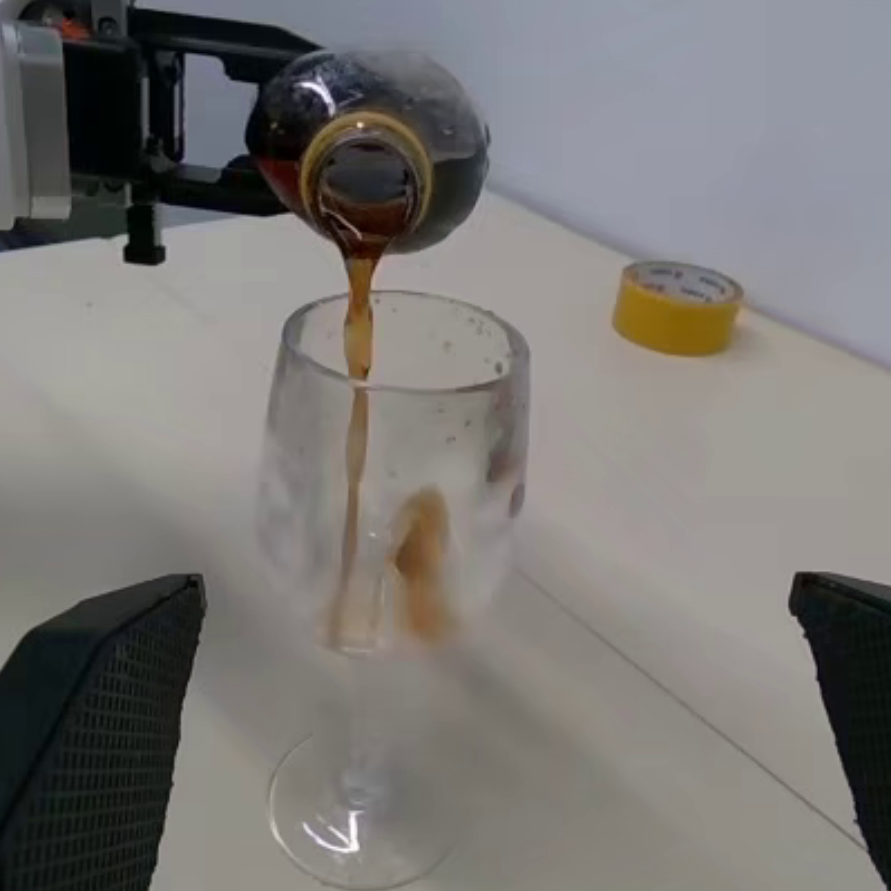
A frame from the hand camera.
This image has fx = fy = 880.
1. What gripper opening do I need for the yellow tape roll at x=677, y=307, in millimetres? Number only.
84
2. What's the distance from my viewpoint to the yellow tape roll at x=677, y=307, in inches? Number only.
23
